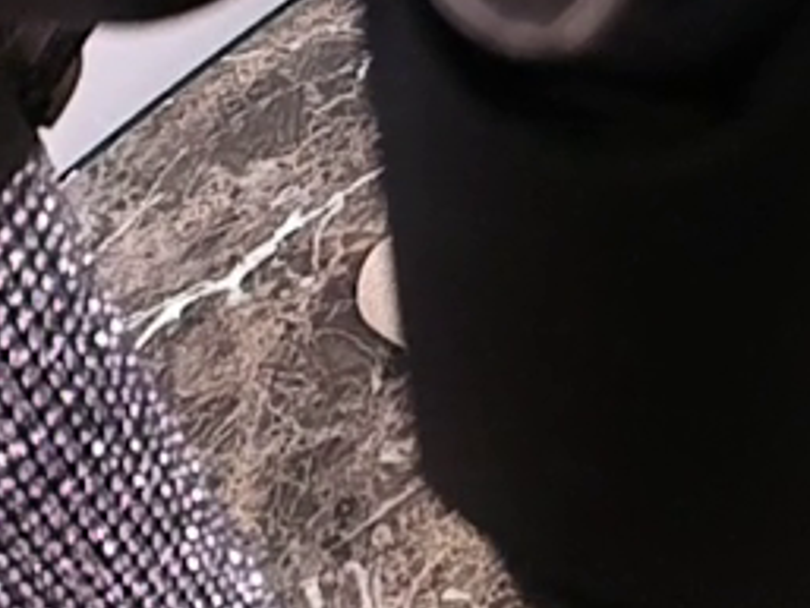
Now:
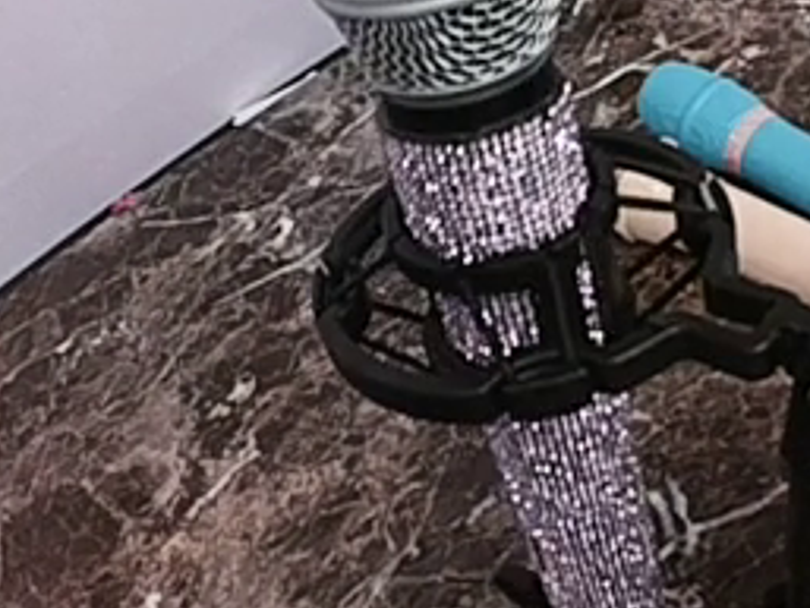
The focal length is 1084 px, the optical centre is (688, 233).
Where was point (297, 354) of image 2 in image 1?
hidden
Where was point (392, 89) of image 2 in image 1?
moved
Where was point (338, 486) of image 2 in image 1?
out of view
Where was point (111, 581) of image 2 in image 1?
out of view
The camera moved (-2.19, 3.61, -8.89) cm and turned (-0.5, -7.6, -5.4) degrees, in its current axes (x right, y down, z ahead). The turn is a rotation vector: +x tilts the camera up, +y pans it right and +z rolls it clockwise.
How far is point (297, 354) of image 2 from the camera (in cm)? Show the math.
Match in image 1: hidden, so can't triangulate
Depth by eye: about 46.3 cm
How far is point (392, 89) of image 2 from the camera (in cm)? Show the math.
Match in image 1: it moved, so can't triangulate
Depth by eye: about 19.7 cm
